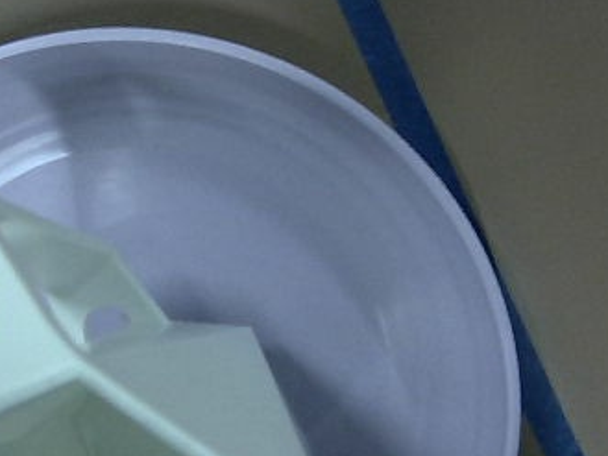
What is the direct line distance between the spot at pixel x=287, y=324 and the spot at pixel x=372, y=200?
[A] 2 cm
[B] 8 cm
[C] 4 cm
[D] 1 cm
[C]
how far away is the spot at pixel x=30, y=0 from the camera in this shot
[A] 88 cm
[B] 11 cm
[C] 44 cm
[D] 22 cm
[D]
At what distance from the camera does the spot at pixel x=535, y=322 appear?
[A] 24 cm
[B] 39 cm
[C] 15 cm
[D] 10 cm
[A]
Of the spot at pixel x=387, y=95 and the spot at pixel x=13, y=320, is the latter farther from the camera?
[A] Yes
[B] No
[B]
